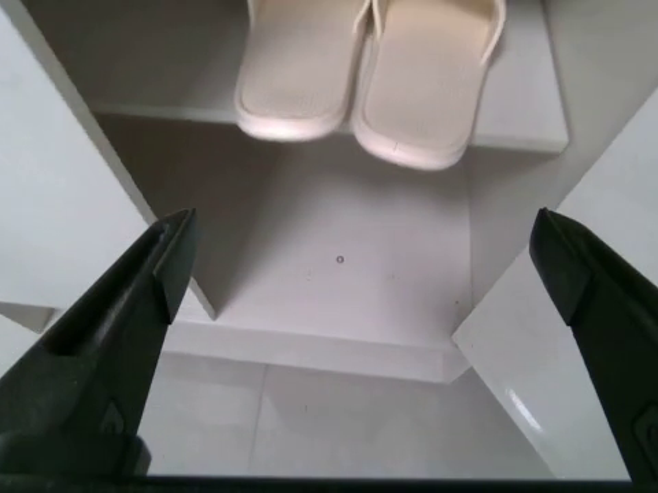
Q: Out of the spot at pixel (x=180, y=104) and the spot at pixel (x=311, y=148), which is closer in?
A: the spot at pixel (x=180, y=104)
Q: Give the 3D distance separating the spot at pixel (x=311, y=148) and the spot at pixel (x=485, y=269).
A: approx. 0.204 m
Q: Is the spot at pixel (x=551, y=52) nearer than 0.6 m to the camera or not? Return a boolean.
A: true
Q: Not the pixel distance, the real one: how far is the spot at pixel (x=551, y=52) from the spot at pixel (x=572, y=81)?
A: approx. 0.024 m
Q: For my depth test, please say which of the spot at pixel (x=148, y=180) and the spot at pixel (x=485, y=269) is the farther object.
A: the spot at pixel (x=148, y=180)
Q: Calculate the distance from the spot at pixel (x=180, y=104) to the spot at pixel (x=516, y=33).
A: approx. 0.208 m
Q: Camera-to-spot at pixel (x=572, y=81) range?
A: approx. 0.256 m
